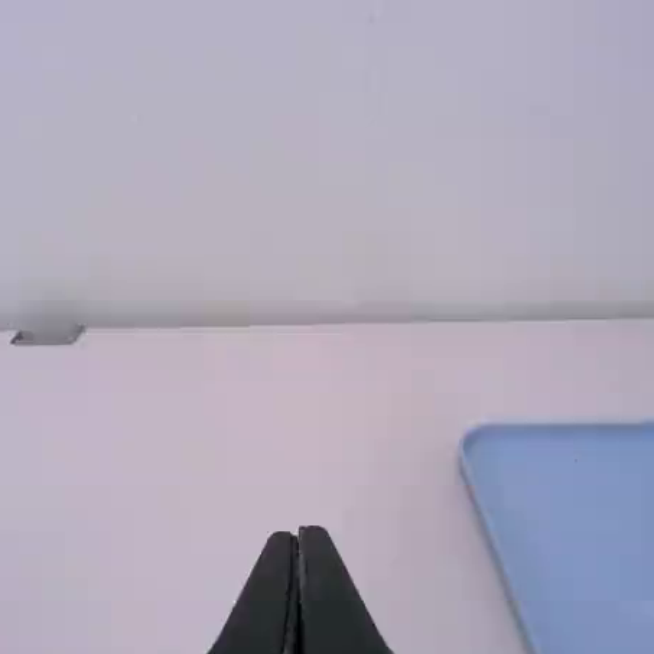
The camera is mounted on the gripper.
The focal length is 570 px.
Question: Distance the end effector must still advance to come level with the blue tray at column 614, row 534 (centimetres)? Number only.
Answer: 19.0

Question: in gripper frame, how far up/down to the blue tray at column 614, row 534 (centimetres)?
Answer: down 17.6

